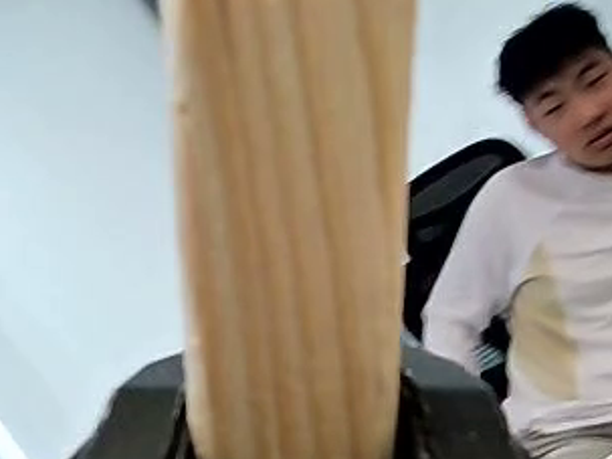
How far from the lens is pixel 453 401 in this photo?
69 mm

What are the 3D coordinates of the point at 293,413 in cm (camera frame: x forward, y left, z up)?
(6.4, 0.1, -2.0)

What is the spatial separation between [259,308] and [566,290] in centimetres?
105.2

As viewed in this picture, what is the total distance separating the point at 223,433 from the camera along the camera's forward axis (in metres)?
0.064

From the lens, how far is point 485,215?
3.632 feet

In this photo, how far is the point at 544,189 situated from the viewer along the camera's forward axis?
3.468ft

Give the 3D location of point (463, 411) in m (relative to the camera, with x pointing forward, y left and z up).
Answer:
(0.068, -0.018, -0.021)

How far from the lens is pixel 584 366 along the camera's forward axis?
0.999 metres

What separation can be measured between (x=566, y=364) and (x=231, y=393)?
1.073 metres

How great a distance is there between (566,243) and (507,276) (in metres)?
0.113

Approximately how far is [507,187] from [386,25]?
1.084 metres

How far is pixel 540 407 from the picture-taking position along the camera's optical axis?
1.031m

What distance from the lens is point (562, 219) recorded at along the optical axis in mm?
1034

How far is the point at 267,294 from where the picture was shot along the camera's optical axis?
6.4 cm

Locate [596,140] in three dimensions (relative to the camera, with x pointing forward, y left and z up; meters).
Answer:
(0.999, -0.457, 0.135)

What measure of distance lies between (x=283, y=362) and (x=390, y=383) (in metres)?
0.012

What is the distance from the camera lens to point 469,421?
0.216 ft

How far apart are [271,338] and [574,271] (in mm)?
1050
